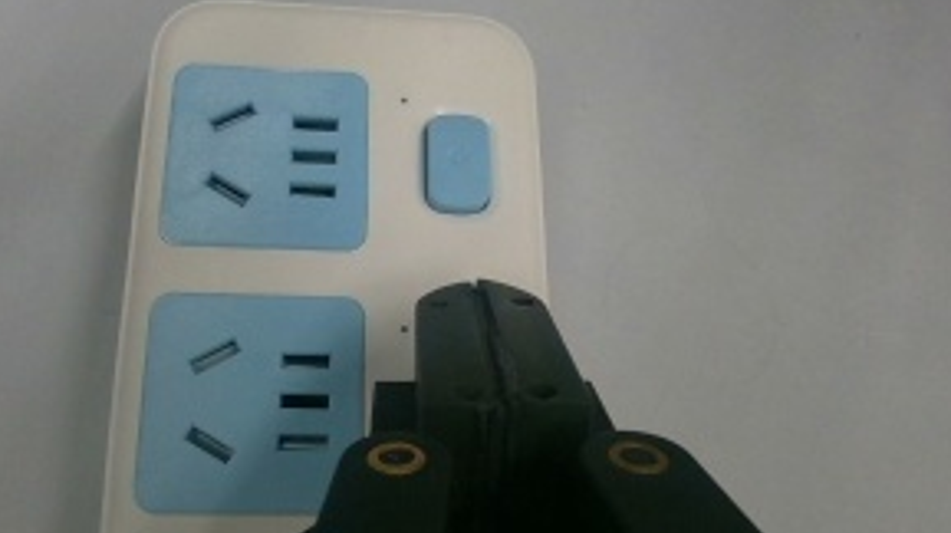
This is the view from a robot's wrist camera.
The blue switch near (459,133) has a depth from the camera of 13 cm.
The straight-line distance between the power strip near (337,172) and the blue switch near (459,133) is 2 cm.
